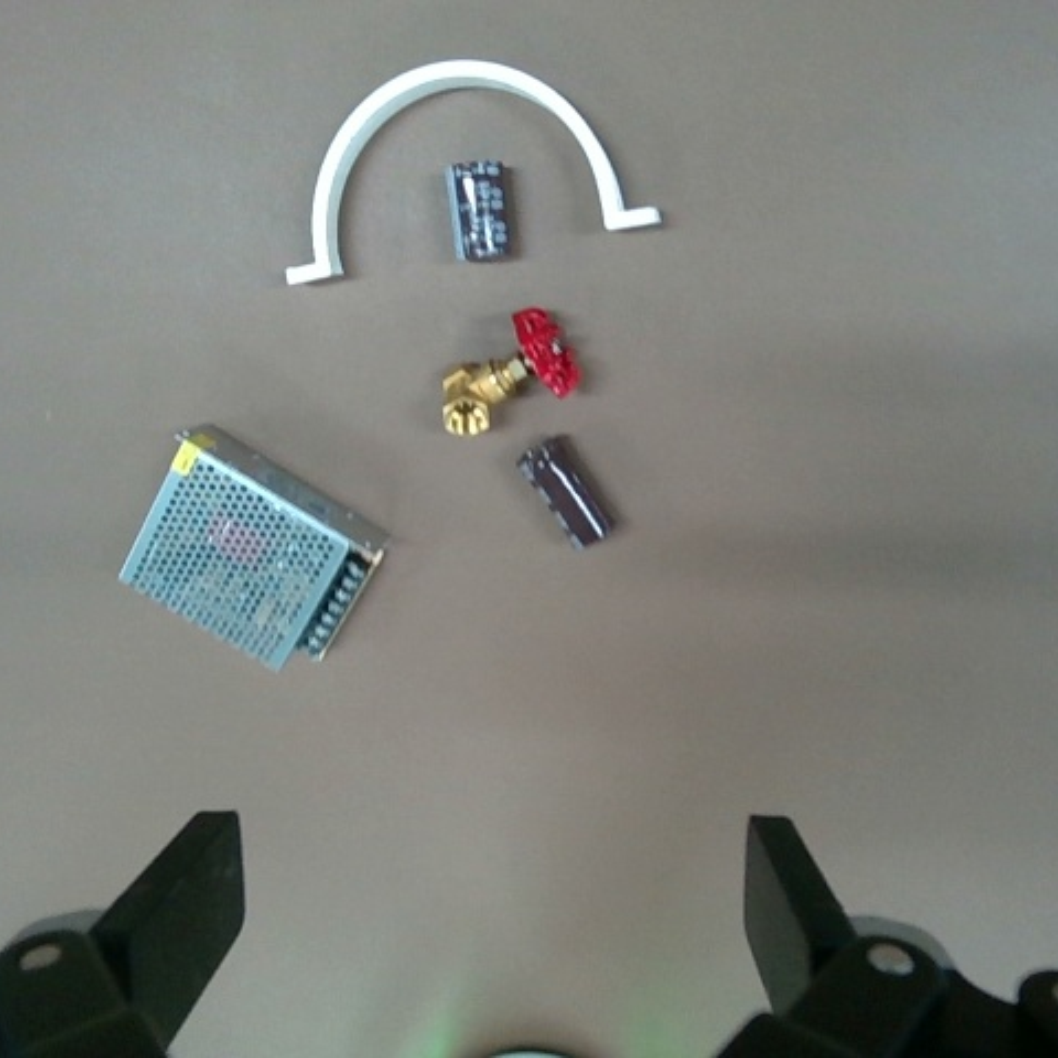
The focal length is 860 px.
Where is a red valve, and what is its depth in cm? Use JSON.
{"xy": [552, 364], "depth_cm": 43.8}
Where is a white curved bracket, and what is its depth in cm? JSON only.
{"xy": [435, 78], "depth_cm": 42.5}
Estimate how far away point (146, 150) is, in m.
0.463
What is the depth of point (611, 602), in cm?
52.2
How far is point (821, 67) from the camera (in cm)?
42.5
